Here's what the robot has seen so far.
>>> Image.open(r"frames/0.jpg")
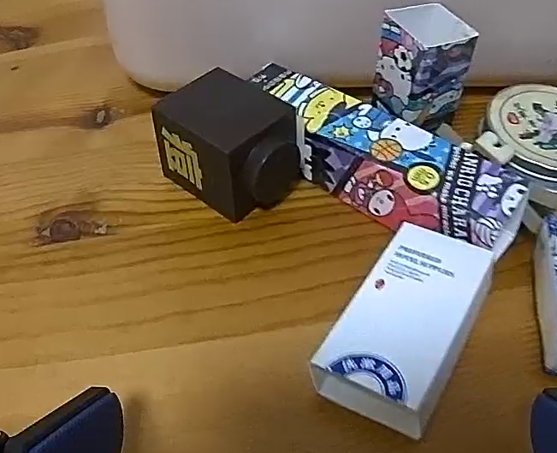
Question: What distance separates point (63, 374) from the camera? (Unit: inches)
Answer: 7.0 in

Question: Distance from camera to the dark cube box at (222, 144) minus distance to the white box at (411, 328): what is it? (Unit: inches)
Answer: 1.2 in

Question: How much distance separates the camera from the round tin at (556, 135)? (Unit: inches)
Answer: 8.4 in

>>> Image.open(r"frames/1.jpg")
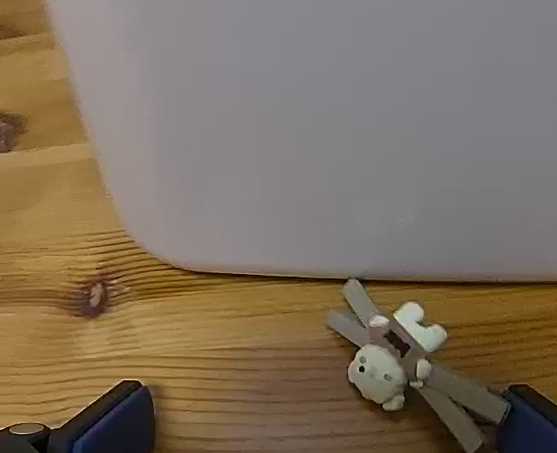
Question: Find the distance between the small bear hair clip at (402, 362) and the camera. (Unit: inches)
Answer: 6.2 in

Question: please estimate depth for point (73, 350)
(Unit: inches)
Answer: 6.9 in

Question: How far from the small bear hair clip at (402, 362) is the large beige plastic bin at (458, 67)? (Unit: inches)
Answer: 3.0 in

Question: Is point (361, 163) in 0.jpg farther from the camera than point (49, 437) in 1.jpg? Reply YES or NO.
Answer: YES

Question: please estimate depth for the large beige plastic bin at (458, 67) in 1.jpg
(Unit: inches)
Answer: 4.6 in

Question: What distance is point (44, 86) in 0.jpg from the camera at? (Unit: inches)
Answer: 11.1 in

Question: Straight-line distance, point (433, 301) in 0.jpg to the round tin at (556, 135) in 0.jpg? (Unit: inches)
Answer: 3.5 in

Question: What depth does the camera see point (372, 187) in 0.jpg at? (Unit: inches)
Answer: 8.2 in

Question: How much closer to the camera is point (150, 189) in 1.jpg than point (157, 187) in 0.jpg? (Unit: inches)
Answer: 2.9 in

